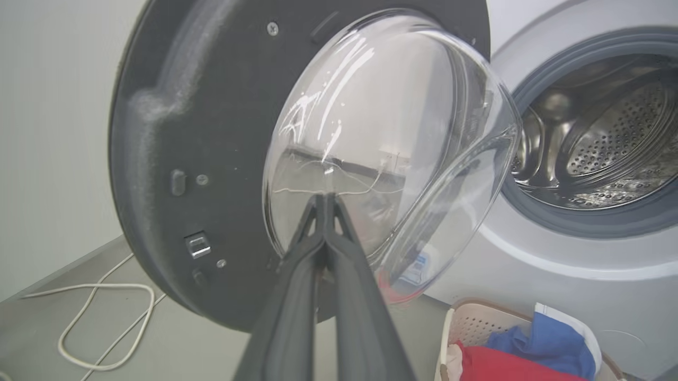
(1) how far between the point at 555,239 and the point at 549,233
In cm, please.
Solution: 1.7 centimetres
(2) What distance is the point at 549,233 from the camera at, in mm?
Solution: 481 millimetres
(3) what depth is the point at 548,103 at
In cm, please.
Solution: 68.3 centimetres
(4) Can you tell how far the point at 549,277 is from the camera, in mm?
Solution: 499 millimetres
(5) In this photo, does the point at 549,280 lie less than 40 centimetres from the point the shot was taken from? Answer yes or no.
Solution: no
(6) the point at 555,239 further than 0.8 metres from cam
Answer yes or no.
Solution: no
